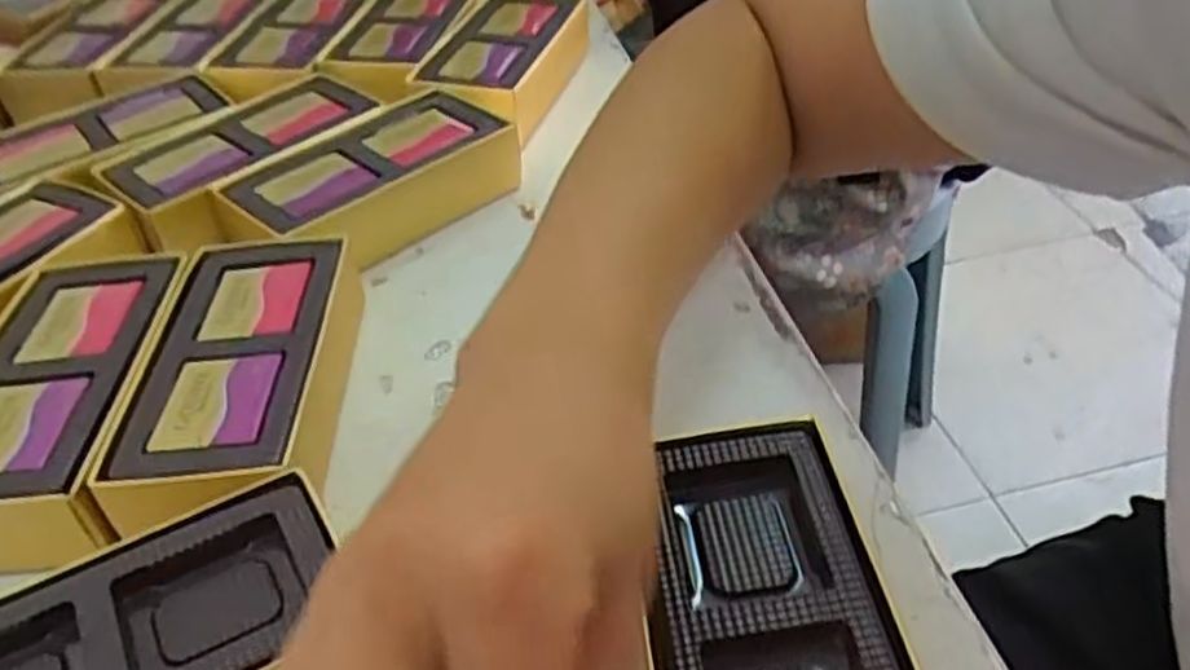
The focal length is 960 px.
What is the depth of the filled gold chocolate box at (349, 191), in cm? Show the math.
Edges: (229, 241), (497, 118)
Actual size ≈ 12.4 cm
Size in the image = √((497 − 229)² + (241 − 118)²) = 295 px
Distance from the camera = focal length × actual size / size in the image = 960 × 12.4 / 295 = 40.4 cm
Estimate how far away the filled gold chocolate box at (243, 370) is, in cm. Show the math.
Edges: (267, 241), (128, 537)
Actual size ≈ 10.7 cm
Size in the image = √((267 − 128)² + (537 − 241)²) = 327 px
Distance from the camera = focal length × actual size / size in the image = 960 × 10.7 / 327 = 31.4 cm
